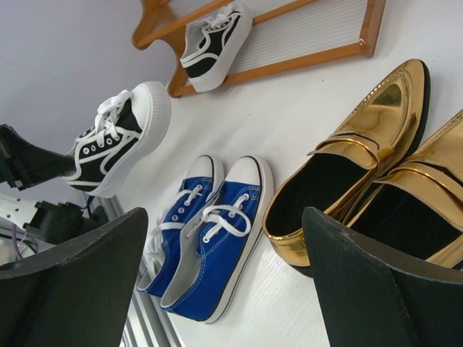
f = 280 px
Q1. Output the position of the ribbed white sole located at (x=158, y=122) minus the position of the fingertips, along camera axes x right, y down, z forward, in cm.
A1. (-10.0, -9.5, 25.1)

Q2. Please determine the vector pointing from the gripper's fingertips to the sneaker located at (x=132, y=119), with components in cm along the camera axes (x right, y down, z forward).
A2. (-13.5, -9.9, 24.9)

